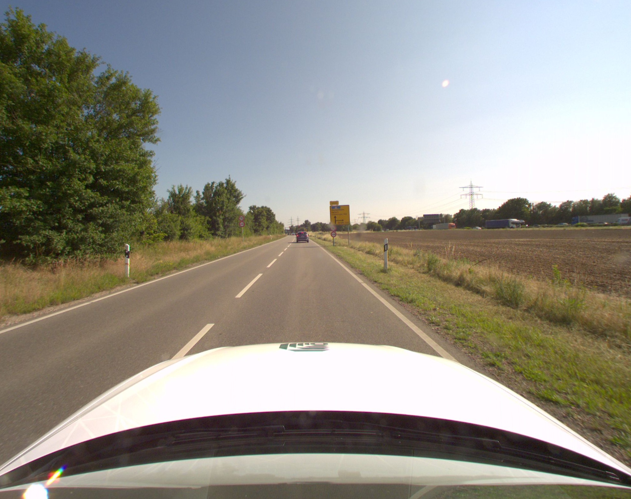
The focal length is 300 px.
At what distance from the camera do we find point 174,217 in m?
20.9

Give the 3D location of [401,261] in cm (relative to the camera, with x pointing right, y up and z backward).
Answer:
(388, -50, -1388)

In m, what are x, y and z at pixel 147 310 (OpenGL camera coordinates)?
(-3.38, -1.19, -5.88)

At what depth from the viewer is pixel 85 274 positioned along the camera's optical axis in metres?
8.41

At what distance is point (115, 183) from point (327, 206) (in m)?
22.2

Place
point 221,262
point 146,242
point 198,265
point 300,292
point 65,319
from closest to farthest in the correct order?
point 65,319 → point 300,292 → point 198,265 → point 221,262 → point 146,242

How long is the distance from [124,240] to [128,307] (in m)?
7.58

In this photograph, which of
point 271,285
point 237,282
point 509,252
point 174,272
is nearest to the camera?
point 271,285

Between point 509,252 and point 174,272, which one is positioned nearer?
point 174,272

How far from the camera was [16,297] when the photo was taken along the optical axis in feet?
21.0

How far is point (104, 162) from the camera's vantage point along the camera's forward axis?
10729 mm

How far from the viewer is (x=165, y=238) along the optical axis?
65.9 ft

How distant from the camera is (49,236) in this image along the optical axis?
961 cm

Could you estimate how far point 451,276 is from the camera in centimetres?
909

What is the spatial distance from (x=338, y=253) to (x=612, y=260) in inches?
521

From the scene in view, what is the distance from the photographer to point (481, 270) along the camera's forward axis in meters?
8.54

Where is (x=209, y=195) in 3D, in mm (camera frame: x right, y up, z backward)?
(-12852, 6382, -34926)

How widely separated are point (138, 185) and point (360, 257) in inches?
452

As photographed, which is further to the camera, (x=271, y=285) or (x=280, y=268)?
(x=280, y=268)

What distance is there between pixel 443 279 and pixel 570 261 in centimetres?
910

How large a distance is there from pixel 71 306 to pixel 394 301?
6959mm

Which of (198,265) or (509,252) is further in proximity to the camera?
(509,252)

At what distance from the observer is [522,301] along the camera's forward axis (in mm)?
6294
